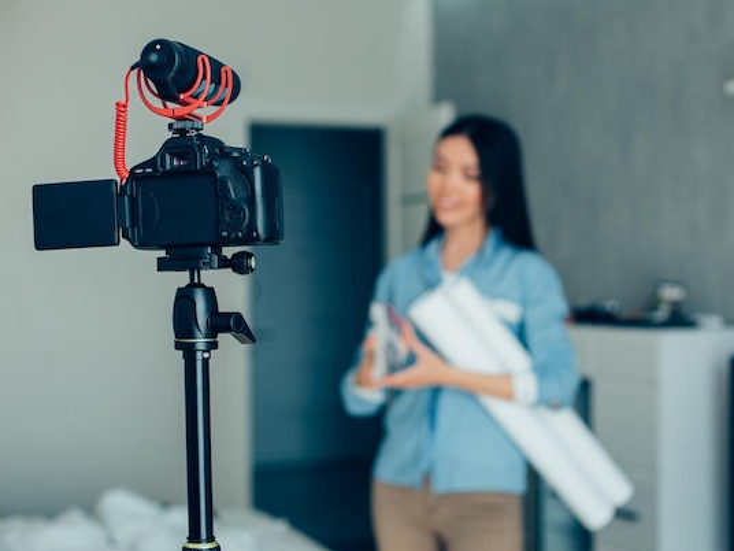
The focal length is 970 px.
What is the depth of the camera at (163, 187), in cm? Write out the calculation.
Endpoints: (32, 187), (281, 187)
Actual span: about 26.1 cm
Apparent span = 281 - 32 = 249 px
Depth = focal length * actual span / apparent span = 970 * 26.1 / 249 = 101.7 cm
